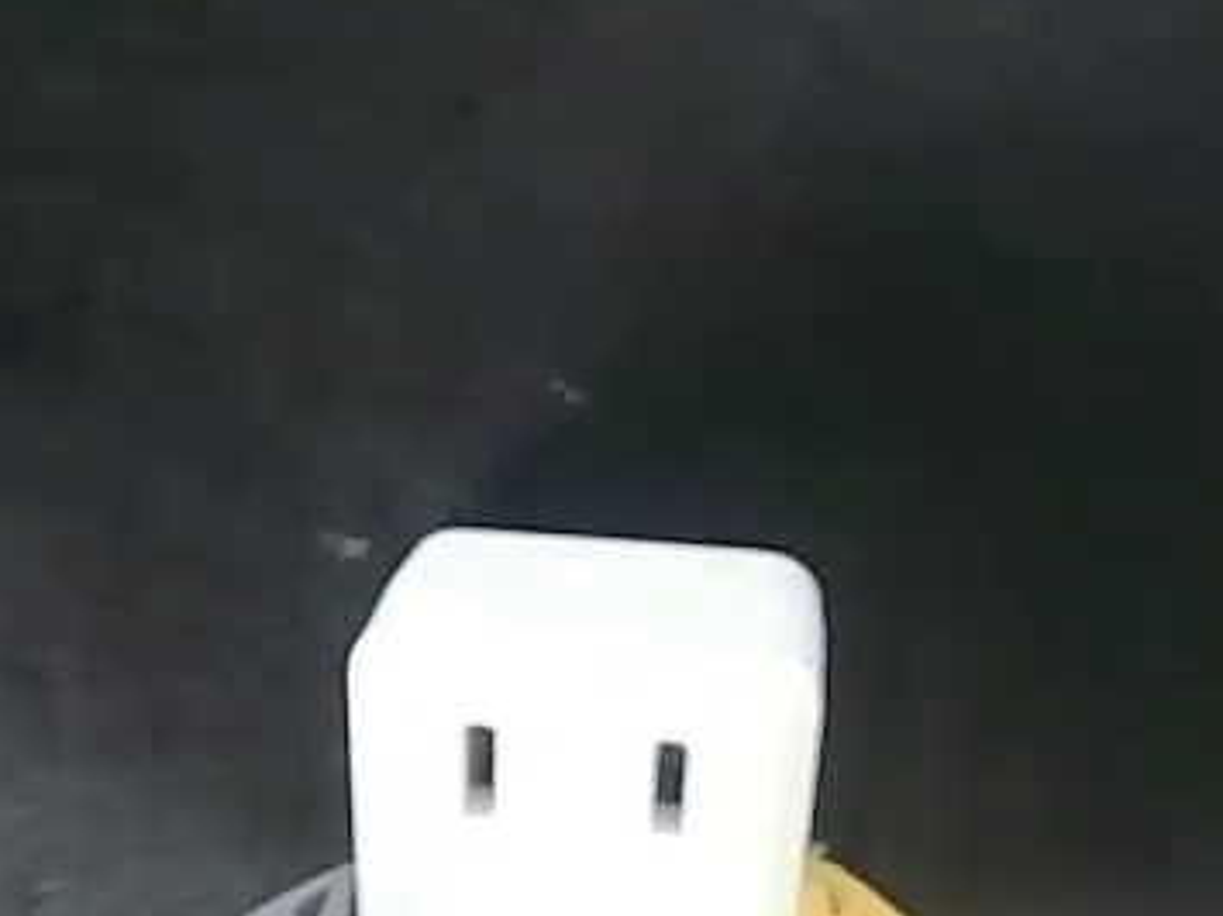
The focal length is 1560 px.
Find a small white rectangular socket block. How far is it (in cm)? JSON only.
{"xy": [580, 714], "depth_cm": 10.3}
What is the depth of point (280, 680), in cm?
13.6
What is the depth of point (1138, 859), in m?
0.132
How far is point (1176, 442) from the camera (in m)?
0.120
